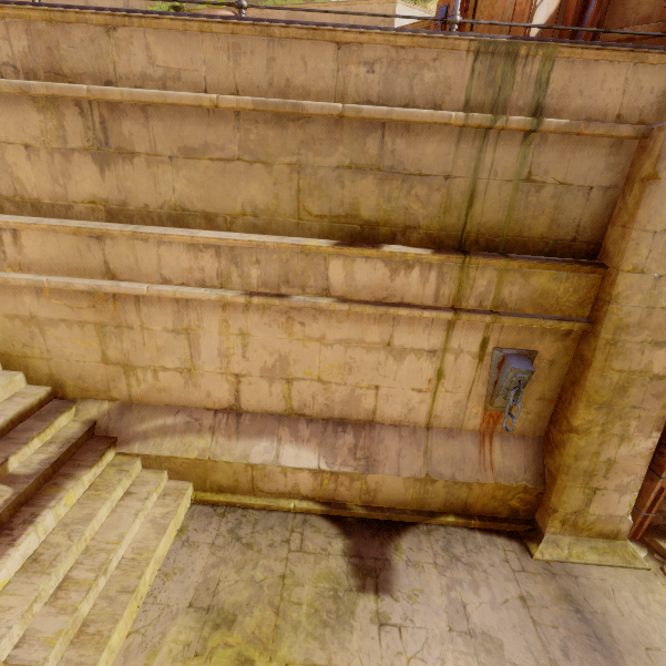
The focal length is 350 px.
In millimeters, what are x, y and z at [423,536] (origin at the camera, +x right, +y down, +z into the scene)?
(1269, 2843, 5029)

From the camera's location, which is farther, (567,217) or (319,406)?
(319,406)

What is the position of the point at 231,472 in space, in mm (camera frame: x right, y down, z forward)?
(-1463, 1991, 5140)

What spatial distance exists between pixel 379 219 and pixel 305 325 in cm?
160

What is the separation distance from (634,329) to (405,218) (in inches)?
115

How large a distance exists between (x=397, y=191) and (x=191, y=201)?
2.46 m

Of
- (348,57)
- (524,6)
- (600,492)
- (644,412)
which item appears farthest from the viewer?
(600,492)

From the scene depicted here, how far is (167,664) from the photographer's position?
11.8 ft

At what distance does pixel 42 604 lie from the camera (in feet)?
11.6

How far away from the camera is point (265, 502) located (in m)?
5.22

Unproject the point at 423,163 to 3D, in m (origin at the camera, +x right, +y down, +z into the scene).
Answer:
(1.02, -1.92, 3.94)

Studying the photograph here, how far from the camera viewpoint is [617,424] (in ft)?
14.5

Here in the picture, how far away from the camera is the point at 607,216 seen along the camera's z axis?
4082mm

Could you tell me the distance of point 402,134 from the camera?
3.84 m

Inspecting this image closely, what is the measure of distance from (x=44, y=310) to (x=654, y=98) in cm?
753

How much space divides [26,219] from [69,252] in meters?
0.57

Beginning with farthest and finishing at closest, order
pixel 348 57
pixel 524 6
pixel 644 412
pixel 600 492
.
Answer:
pixel 600 492
pixel 644 412
pixel 524 6
pixel 348 57

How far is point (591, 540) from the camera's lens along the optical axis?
195 inches

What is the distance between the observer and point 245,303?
439 centimetres

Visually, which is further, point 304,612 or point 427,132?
point 304,612

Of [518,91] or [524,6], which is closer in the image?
[518,91]

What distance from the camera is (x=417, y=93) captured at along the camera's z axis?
12.1 feet

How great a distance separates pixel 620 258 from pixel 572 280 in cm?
49
